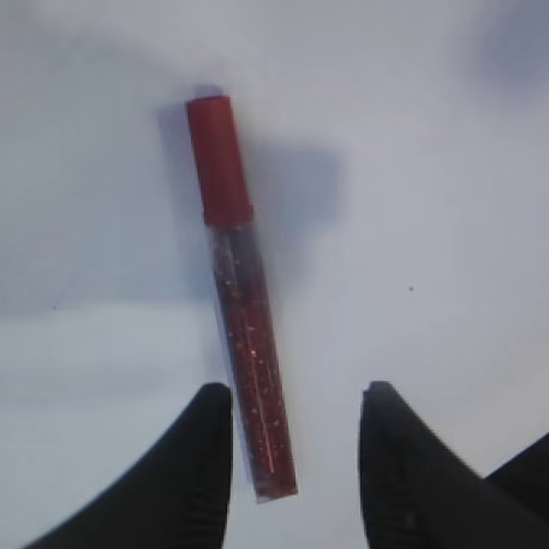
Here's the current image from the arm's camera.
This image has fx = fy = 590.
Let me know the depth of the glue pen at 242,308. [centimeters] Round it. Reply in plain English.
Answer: Roughly 17cm.
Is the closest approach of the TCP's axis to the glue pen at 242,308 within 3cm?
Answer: Yep
